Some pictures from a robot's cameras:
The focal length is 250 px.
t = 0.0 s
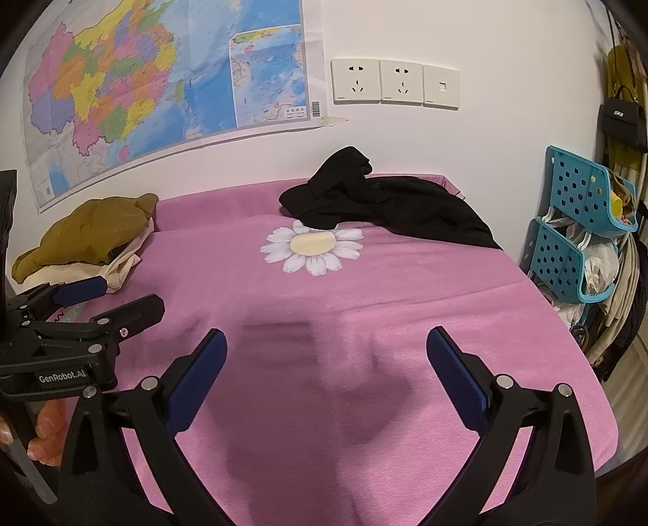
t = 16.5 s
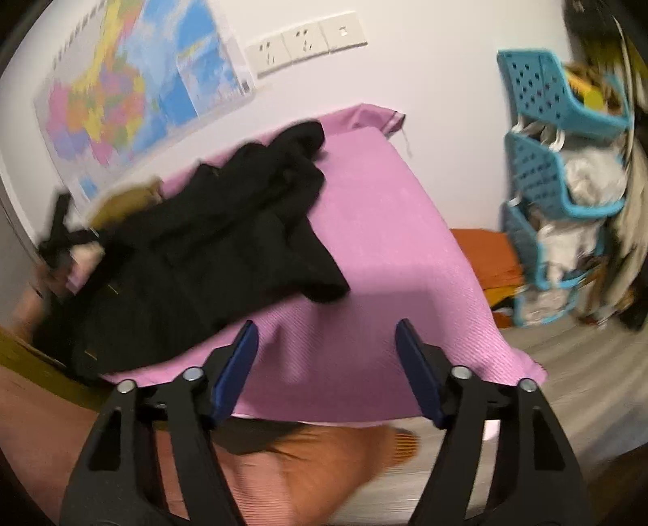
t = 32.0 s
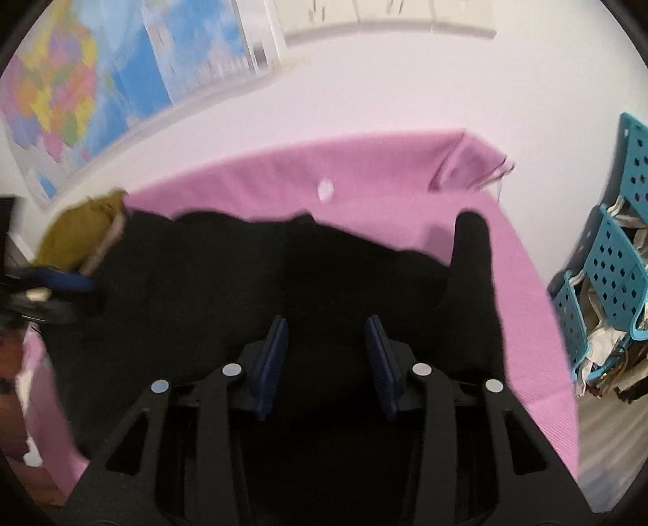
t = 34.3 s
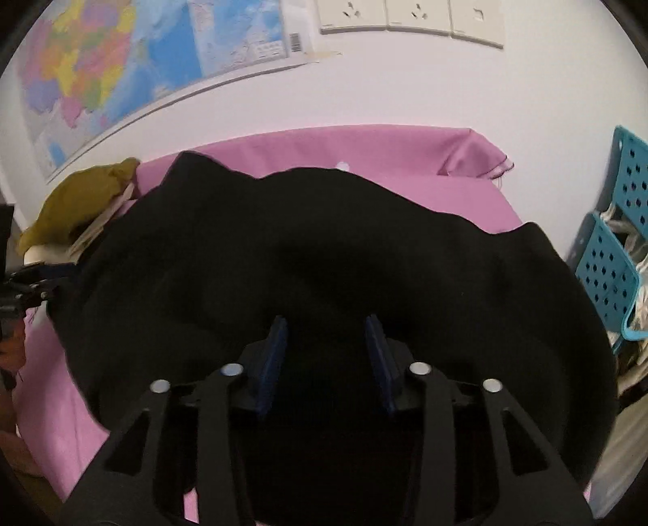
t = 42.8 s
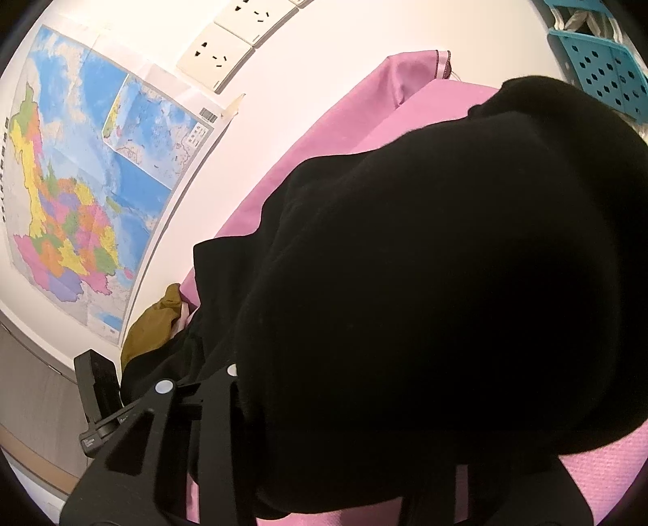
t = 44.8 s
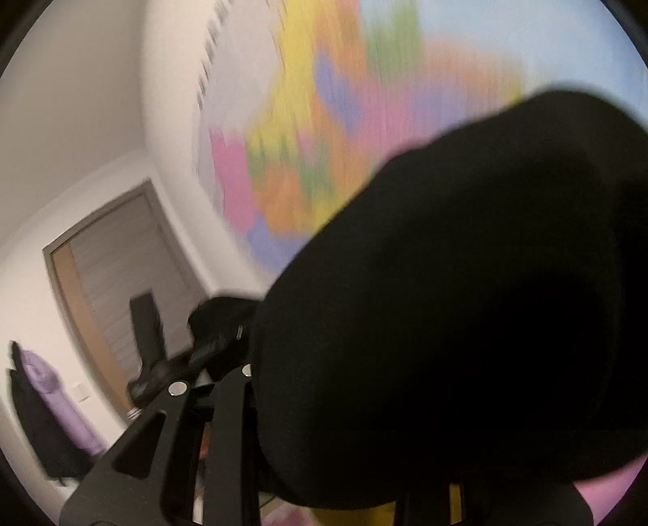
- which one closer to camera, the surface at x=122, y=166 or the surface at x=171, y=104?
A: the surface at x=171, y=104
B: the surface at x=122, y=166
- A: the surface at x=171, y=104
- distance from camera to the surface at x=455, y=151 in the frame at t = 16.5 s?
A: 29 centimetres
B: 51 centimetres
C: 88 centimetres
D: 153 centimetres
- B: 51 centimetres
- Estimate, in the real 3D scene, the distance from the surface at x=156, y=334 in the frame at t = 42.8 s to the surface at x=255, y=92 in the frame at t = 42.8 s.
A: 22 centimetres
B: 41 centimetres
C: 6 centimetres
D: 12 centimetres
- B: 41 centimetres
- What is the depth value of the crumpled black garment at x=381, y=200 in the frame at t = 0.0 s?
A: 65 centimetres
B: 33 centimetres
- B: 33 centimetres
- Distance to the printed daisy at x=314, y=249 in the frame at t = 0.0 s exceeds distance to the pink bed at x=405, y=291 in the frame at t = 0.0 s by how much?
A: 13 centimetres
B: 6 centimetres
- B: 6 centimetres
